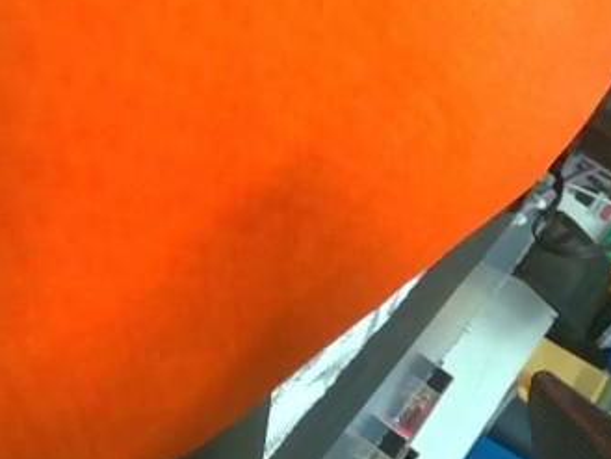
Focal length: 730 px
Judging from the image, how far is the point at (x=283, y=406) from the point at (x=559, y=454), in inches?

Estimated: 5.8 in.

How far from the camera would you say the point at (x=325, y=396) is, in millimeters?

Its depth is about 304 mm.

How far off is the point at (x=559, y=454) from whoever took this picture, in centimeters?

10.5 cm.

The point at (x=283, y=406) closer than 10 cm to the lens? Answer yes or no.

no

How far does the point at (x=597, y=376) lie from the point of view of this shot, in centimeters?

Roughly 267.1 cm.

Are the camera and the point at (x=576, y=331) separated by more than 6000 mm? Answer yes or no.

no

